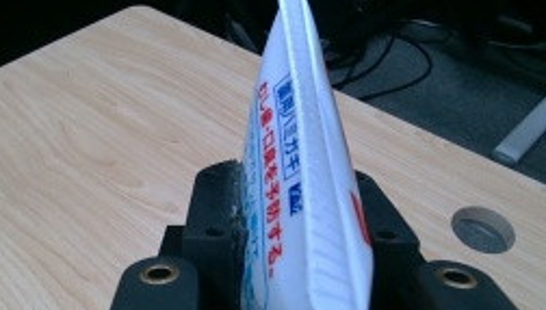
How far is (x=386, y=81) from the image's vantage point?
5.487 ft

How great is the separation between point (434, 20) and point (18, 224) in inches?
73.20

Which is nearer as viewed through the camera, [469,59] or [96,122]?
[96,122]

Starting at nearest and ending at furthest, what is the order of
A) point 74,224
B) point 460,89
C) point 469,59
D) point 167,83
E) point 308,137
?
point 308,137, point 74,224, point 167,83, point 460,89, point 469,59

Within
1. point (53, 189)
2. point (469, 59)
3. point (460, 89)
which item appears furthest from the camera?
point (469, 59)

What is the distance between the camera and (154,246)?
376 mm

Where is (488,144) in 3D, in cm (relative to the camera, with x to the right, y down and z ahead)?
(63.6, -3.0, 144.2)

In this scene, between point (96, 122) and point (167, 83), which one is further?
point (167, 83)

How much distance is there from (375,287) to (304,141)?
0.090 feet

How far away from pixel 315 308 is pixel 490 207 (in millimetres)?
398

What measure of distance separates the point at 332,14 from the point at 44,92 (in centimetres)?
123.0

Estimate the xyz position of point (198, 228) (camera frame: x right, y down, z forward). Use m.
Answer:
(-0.013, 0.013, 0.082)

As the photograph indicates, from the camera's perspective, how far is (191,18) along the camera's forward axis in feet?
5.083

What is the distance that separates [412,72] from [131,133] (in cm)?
140.9

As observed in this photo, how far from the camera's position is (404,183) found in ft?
1.418

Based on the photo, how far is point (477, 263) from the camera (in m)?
0.370

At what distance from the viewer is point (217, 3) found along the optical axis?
5.151ft

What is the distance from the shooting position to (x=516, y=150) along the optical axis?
1.388 metres

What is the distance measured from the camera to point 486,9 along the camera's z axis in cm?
148.3

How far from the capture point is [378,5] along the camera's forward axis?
178.3 centimetres

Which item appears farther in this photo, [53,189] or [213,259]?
[53,189]

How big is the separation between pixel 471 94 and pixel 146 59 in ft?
4.331

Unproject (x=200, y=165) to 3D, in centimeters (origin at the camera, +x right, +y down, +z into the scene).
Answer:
(-7.0, 1.1, 44.6)
